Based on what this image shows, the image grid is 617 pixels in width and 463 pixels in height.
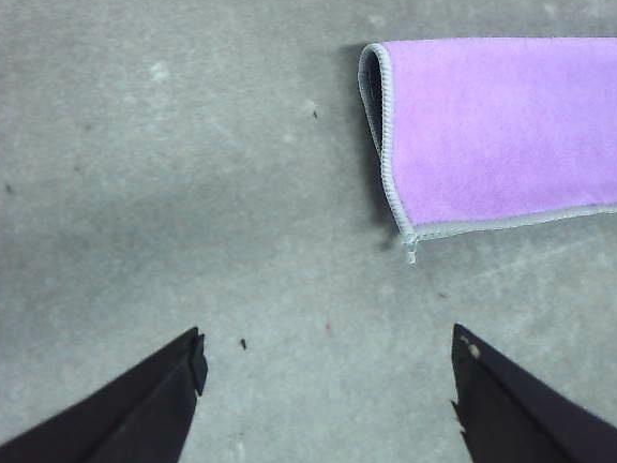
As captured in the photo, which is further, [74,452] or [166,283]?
[166,283]

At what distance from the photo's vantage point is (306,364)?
24.9 centimetres

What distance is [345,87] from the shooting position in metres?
0.274

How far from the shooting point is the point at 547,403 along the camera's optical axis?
0.088m

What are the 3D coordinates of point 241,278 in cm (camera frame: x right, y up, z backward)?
(-3.3, -2.3, -24.5)

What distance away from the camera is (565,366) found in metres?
0.292

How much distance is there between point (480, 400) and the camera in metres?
0.104

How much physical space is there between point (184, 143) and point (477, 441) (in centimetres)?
19.3

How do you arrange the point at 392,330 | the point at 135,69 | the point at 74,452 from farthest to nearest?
the point at 392,330, the point at 135,69, the point at 74,452

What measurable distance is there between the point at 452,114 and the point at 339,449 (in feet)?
0.626

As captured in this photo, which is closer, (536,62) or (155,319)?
(155,319)

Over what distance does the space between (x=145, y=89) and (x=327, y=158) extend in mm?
98

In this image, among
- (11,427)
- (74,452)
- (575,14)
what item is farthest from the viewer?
(575,14)

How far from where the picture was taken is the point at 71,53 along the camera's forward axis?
0.236 m

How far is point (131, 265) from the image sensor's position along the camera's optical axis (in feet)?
0.761

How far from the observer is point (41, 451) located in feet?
0.246

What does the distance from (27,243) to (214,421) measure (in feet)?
0.383

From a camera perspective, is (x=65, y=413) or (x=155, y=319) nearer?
(x=65, y=413)

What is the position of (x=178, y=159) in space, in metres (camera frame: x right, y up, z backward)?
(-0.064, 0.036, -0.244)

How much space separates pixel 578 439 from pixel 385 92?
0.666 feet

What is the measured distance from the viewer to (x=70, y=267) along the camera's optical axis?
0.225 m

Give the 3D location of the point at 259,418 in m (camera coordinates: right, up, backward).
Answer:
(-0.024, -0.091, -0.240)

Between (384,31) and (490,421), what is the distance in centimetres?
24.3
